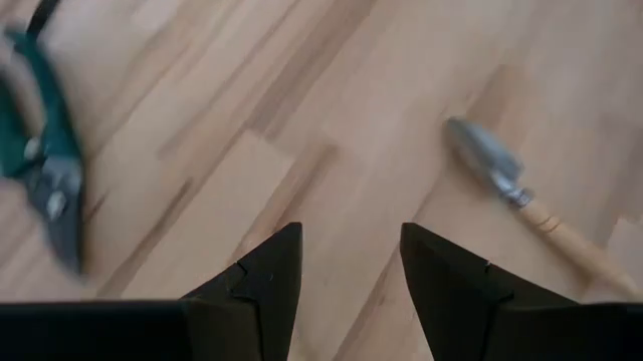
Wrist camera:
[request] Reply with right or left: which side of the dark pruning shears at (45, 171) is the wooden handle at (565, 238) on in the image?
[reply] right
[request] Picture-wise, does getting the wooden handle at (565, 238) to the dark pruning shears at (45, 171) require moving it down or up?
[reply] up
